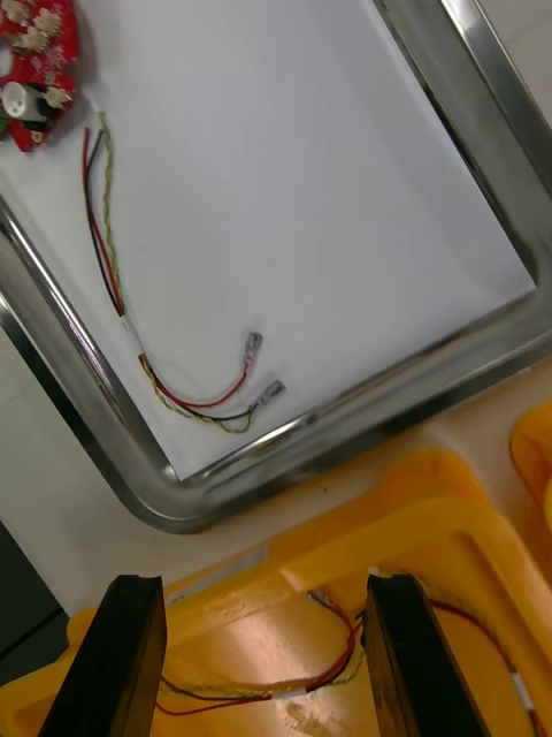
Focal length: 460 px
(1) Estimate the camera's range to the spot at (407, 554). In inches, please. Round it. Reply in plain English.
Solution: The spot at (407, 554) is at a depth of 10 in.
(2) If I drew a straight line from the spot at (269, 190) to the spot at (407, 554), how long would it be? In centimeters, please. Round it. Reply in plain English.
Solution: The direct distance between the spot at (269, 190) and the spot at (407, 554) works out to 21 cm.
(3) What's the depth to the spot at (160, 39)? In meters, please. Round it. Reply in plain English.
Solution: Measured from the camera, the spot at (160, 39) is 0.22 m away.
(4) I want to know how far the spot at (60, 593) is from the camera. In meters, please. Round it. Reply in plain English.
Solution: Along the camera's viewing axis, the spot at (60, 593) is 0.32 m out.
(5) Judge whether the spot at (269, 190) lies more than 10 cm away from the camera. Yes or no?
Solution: yes
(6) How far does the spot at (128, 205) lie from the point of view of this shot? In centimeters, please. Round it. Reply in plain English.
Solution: From where the picture was taken, the spot at (128, 205) is about 24 cm away.
